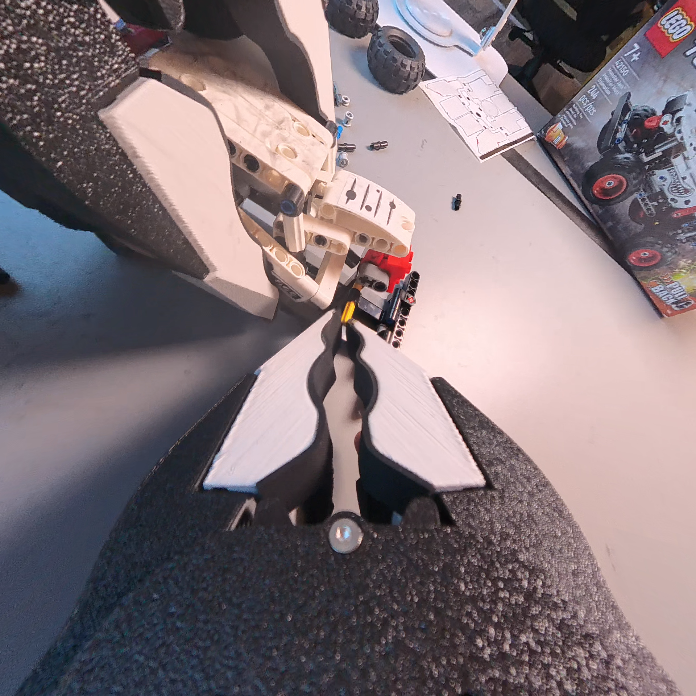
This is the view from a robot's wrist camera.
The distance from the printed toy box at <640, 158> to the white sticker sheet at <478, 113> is 16.8 cm.
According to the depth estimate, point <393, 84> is 27.1 cm from the camera.
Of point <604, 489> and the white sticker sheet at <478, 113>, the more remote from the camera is the white sticker sheet at <478, 113>.
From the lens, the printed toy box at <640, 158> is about 29.6 cm away.
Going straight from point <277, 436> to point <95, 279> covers 13.4 cm.
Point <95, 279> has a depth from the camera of 14.0 cm.
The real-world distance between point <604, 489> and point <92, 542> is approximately 30.7 cm.
